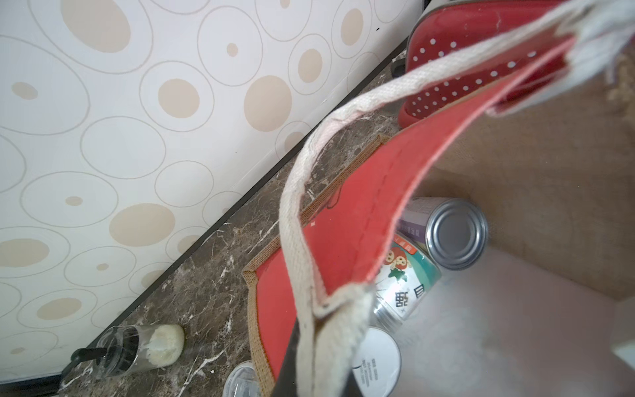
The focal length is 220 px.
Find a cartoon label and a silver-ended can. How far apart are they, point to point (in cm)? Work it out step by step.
Cartoon label: at (408, 275), depth ≈ 25.1 cm
Silver-ended can: at (444, 224), depth ≈ 25.5 cm
Offset across the image ≈ 6.8 cm
Depth offset = 25.5 - 25.1 = 0.4 cm
Total distance = √(offset across the image² + depth offset²) = √(6.8² + 0.4²) = 6.8 cm
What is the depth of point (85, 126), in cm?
30.6
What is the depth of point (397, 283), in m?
0.251
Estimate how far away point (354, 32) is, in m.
0.459
